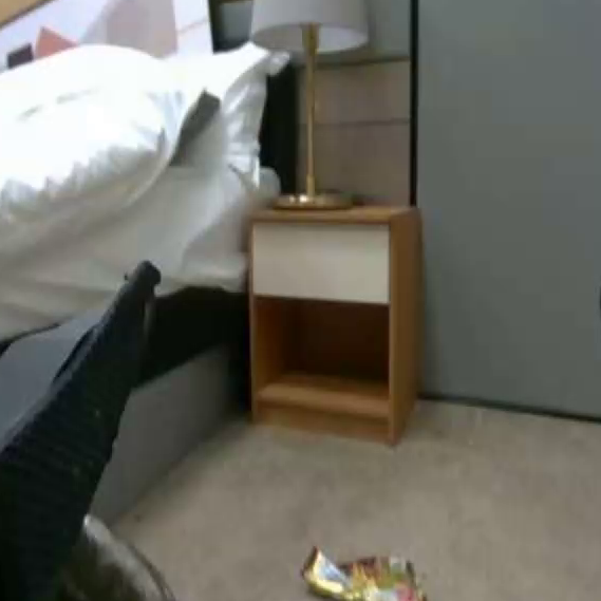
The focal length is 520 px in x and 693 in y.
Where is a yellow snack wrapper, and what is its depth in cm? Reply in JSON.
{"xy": [373, 582], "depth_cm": 79.0}
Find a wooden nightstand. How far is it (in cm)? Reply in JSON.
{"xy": [335, 286], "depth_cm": 125.2}
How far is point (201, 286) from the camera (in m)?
1.24
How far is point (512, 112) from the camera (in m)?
1.35
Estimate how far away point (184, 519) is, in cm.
98.0
